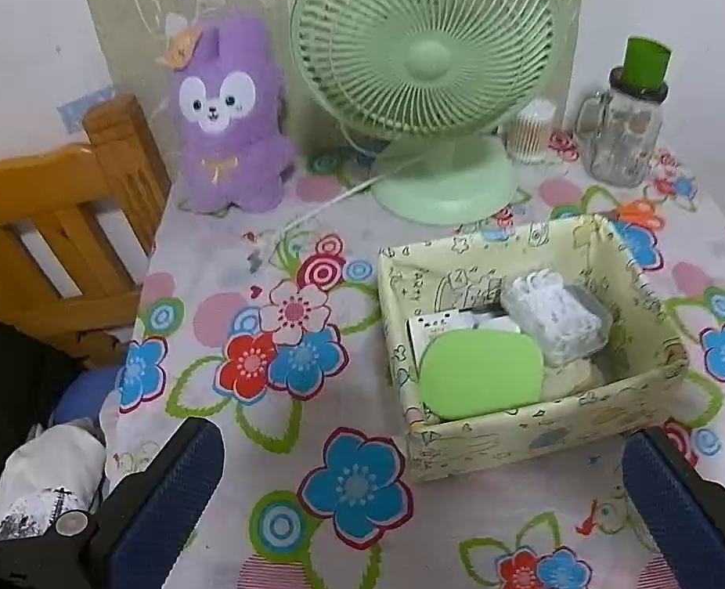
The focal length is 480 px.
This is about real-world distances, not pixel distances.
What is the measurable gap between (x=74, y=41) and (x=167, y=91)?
0.15m

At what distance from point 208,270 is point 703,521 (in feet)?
1.64

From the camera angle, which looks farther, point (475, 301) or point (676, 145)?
point (676, 145)

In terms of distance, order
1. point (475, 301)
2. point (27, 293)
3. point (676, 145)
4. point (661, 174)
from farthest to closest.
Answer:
point (27, 293) → point (676, 145) → point (661, 174) → point (475, 301)

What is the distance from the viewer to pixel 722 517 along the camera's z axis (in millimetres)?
61

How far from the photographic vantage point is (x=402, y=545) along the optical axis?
0.31 m

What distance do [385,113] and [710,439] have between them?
39.6cm

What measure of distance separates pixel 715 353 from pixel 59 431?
2.651ft

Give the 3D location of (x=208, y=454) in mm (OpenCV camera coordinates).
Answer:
(-37, 37, 105)

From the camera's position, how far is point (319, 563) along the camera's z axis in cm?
30.9

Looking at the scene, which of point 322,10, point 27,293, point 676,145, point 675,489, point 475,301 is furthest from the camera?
point 27,293

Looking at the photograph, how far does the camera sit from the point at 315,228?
52.9 centimetres

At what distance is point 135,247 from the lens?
2.285 feet

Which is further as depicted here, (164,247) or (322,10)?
(164,247)

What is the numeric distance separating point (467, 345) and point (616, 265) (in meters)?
0.14

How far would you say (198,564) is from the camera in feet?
1.02

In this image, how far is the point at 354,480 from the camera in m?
0.35

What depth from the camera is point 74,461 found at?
0.53 metres

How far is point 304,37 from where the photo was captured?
341 mm

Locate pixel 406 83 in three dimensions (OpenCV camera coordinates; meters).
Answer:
(0.031, -0.162, 0.344)

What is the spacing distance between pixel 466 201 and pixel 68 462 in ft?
1.97

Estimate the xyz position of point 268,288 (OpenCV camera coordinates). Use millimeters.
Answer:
(-94, -6, 478)
